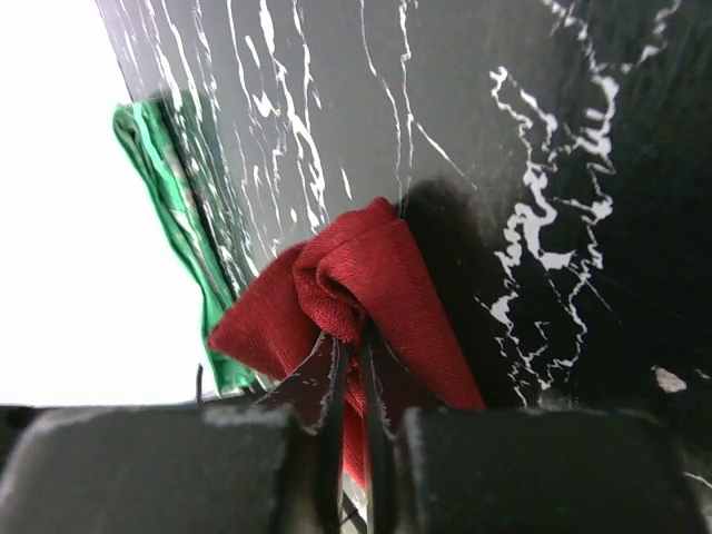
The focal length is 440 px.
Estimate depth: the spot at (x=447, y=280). Depth: 118 mm.
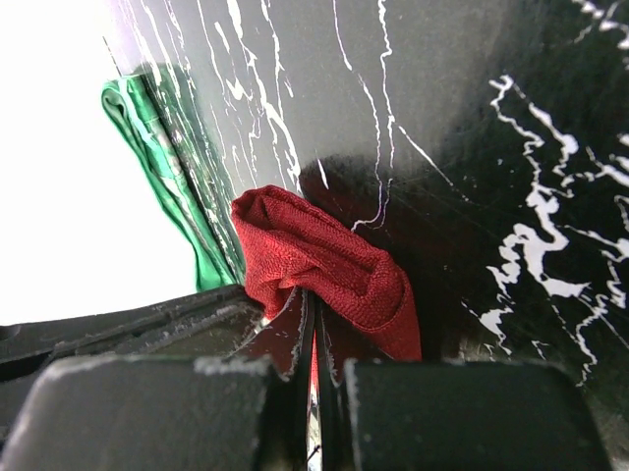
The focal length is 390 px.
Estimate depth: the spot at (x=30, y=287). Depth: 591 mm.
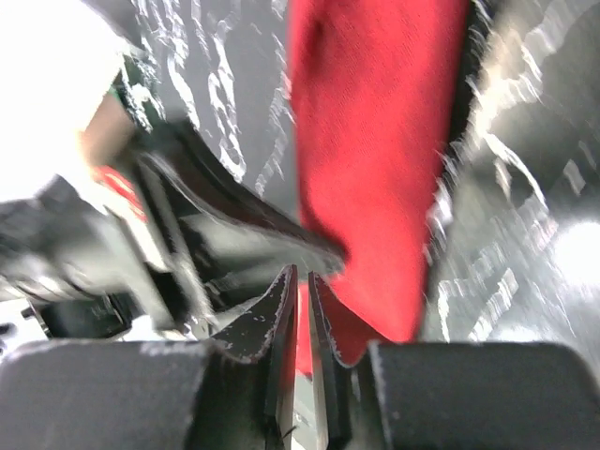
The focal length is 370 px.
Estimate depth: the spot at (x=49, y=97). Depth: 126 mm.
